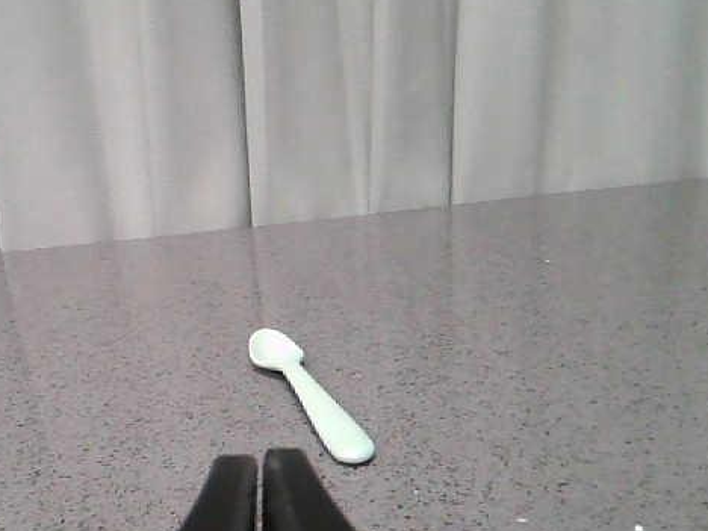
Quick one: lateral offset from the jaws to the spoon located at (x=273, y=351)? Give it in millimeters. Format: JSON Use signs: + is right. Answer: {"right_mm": 18}
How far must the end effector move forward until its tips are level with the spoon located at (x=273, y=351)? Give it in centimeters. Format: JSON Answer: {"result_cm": 32.8}
